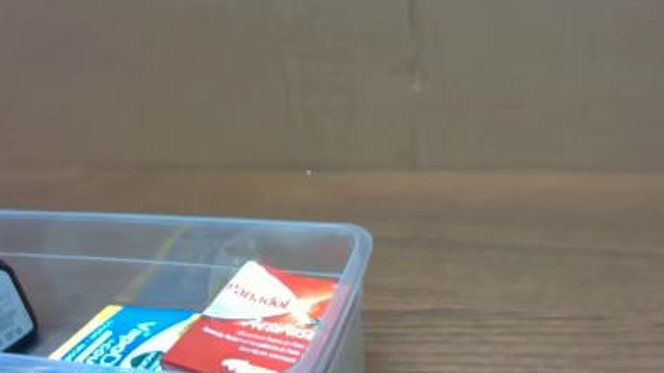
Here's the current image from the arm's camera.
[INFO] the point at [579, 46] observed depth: 54.4 centimeters
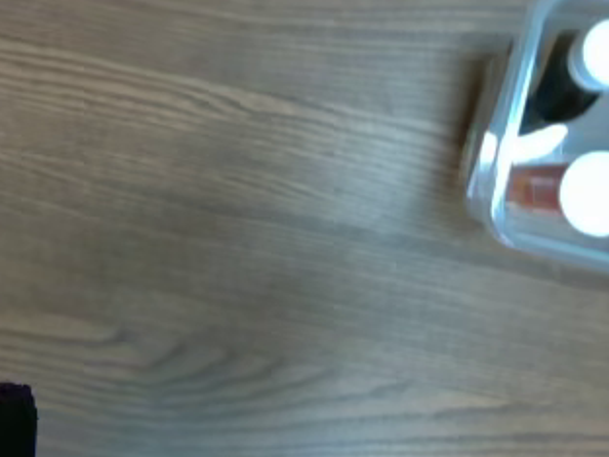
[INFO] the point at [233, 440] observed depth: 40.7 centimeters
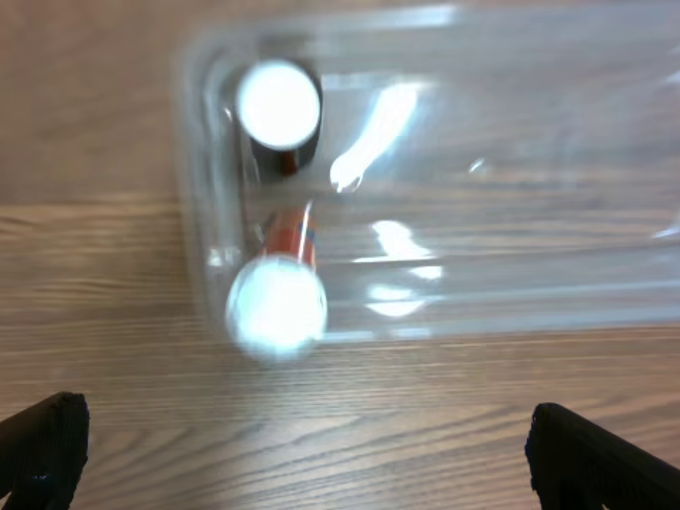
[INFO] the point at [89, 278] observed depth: 28.6 centimeters
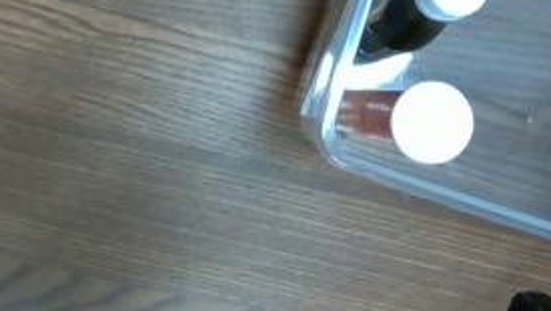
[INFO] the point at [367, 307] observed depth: 43.3 centimeters
